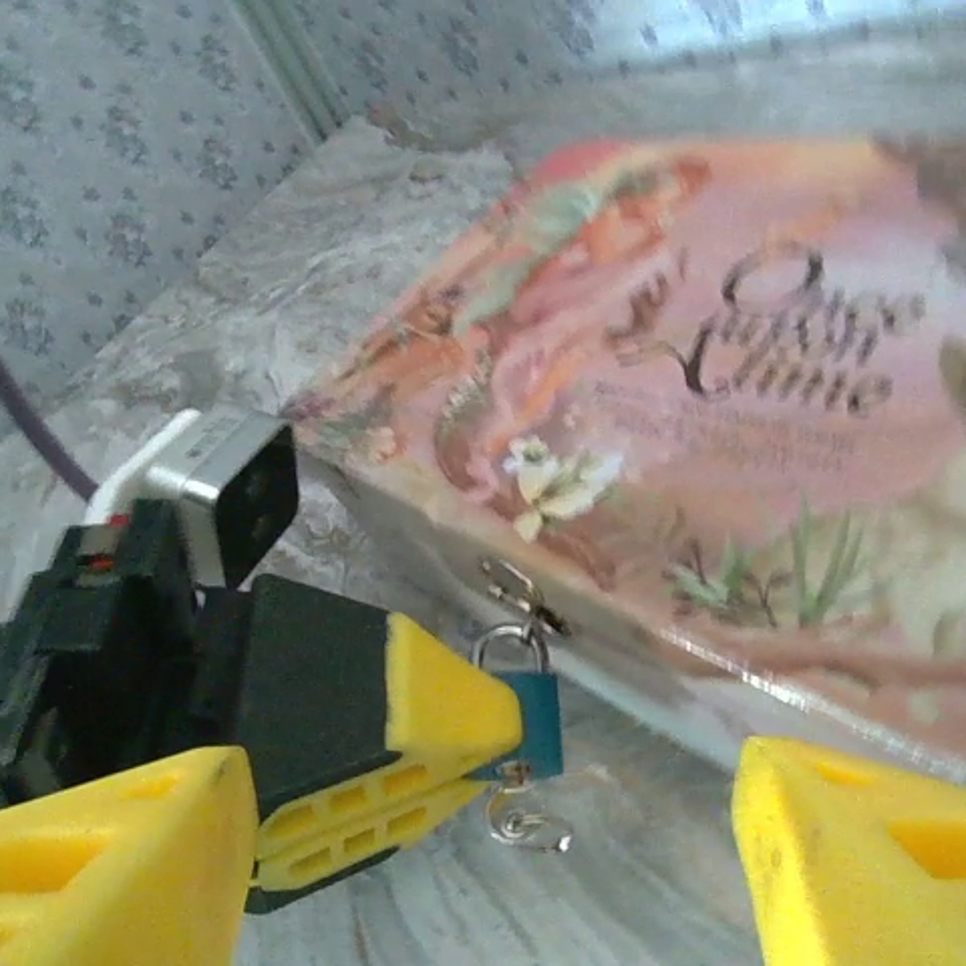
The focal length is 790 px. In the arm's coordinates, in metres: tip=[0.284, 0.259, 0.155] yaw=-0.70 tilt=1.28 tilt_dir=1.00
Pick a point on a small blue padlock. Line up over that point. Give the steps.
Small blue padlock: at (538, 755)
Spot straight below the gripper: (634, 922)
Offset right in the image ≈ -0.024 m
Offset up in the image ≈ 0.047 m
Image right, in the arm's axes = (cos(yaw), sin(yaw)) = (cos(-0.70), sin(-0.70)) = (0.765, -0.644)
Image up, in the arm's axes = (-sin(yaw), cos(yaw)) = (0.644, 0.765)
Move = offset right × image right + offset up × image up = -0.024 × (0.765, -0.644) + 0.047 × (0.644, 0.765) = (0.012, 0.051) m
Goal = tip + move = (0.284, 0.259) + (0.012, 0.051) = (0.296, 0.310) m
Length of the move = √(0.012² + 0.051²) = 0.052 m
Lined up before the move (within 0.02 m)? 0.052 ≥ 0.02, so no
